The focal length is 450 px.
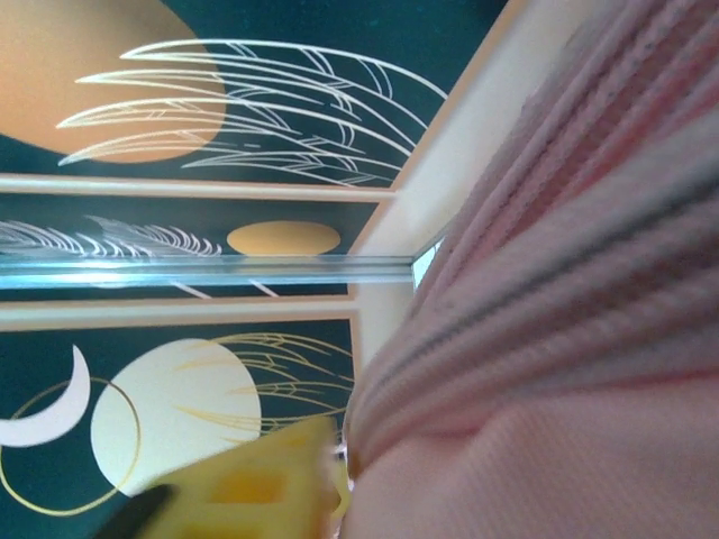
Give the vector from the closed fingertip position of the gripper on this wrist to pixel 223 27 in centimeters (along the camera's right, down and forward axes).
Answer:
(-9.7, -20.7, 21.5)

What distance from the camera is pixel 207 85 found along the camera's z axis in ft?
1.18

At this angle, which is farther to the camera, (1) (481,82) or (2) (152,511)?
(1) (481,82)

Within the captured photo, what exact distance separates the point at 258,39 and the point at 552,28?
0.22 metres

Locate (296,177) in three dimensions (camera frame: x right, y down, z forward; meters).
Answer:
(-0.074, -0.113, 0.520)

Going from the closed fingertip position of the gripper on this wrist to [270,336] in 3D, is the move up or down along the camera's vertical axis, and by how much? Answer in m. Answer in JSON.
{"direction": "down", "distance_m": 0.073}

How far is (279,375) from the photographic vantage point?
2.476 ft

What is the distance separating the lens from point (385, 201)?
60.3 cm

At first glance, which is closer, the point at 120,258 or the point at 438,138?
the point at 438,138

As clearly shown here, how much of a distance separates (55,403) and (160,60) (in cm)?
57.7

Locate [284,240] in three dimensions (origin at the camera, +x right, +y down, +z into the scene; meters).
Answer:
(-0.119, -0.053, 0.711)

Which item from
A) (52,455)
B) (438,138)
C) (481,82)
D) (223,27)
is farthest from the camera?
(52,455)

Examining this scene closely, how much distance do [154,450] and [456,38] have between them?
68.7 centimetres

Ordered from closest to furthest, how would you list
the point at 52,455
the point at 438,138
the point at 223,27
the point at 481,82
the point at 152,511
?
the point at 152,511 < the point at 223,27 < the point at 481,82 < the point at 438,138 < the point at 52,455

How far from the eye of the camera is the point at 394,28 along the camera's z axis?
0.32m

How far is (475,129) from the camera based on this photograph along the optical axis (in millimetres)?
444

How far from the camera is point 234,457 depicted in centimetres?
7.4

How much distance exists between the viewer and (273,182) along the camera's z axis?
527 mm

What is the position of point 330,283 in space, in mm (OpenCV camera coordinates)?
(-52, 17, 820)

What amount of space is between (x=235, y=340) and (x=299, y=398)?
0.15 meters

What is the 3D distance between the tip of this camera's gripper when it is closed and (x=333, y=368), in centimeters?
69.8

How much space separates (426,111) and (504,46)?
0.312ft

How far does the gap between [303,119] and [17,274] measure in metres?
0.57

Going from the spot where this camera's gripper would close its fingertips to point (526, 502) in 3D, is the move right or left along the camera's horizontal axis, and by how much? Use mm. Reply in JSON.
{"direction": "right", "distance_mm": 21}

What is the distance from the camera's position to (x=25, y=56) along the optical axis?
31.6cm

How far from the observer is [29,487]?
0.63 metres

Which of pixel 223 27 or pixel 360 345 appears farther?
pixel 360 345
